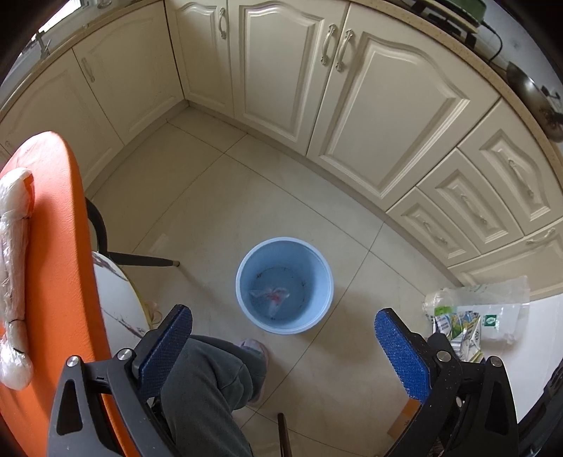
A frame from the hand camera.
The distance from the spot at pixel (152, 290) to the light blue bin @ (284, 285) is 51.8 cm.
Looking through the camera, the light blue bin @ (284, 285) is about 79.3 cm away.
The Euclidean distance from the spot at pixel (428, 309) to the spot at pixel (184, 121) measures 151.6 cm.
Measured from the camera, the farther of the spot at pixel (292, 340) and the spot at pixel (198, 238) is the spot at pixel (198, 238).
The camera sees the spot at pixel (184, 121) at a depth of 102.6 cm.
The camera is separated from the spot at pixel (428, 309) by 73.2 cm.
